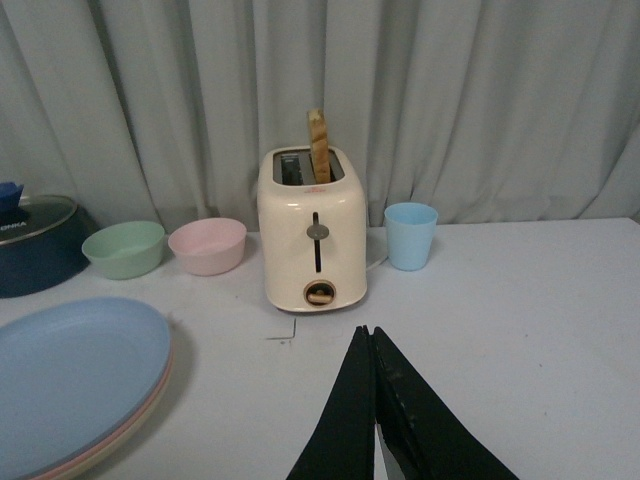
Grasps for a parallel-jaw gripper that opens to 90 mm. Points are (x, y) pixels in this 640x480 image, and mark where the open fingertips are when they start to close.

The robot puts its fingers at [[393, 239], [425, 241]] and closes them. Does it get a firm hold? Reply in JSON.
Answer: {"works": false, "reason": "too_narrow"}

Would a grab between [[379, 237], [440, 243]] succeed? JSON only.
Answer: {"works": true}

